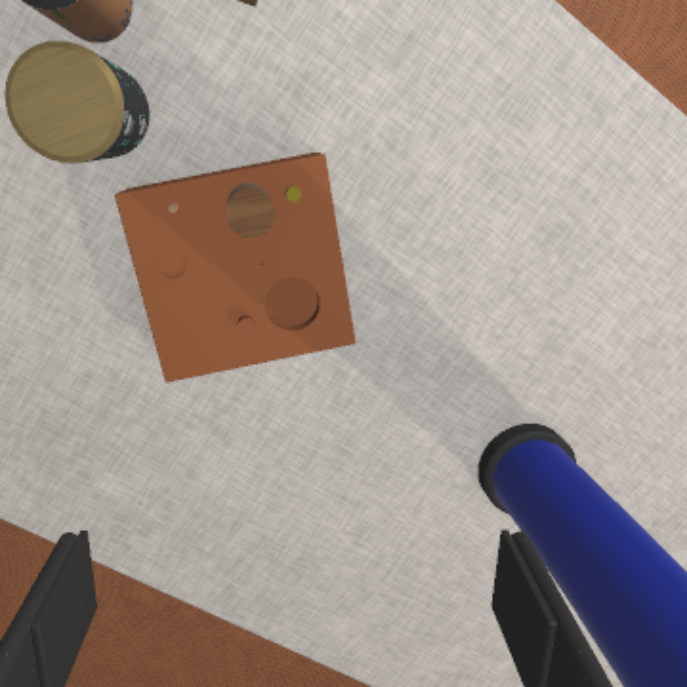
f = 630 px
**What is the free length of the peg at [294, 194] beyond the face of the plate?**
11 mm

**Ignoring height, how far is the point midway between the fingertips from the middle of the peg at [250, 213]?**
30 mm

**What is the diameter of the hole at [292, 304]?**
42 mm

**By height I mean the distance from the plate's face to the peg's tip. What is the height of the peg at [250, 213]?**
51 mm

